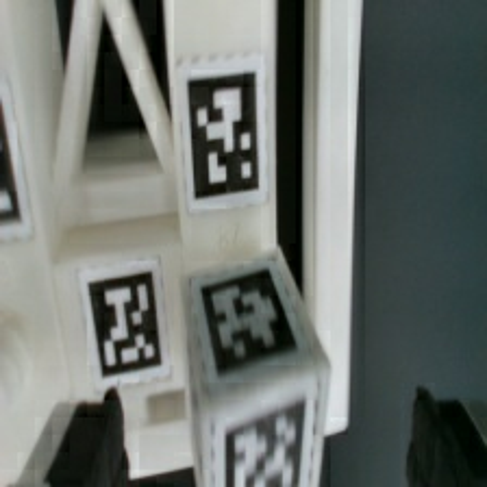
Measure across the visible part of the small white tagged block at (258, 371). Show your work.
Physical size ≈ 3.3 cm
Edges: (189, 374), (326, 369)
Apparent size = √((326 - 189)² + (374 - 369)²) = 137 px
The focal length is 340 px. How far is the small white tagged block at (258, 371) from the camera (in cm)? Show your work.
Distance from the camera = focal length · physical size / apparent size = 340 · 3.3 / 137 = 8.2 cm
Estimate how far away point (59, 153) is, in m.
0.108
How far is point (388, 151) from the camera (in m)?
0.210
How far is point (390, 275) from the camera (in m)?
0.228
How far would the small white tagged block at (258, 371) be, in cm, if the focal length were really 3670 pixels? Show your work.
Distance from the camera = focal length · physical size / apparent size = 3670 · 3.3 / 137 = 88.4 cm
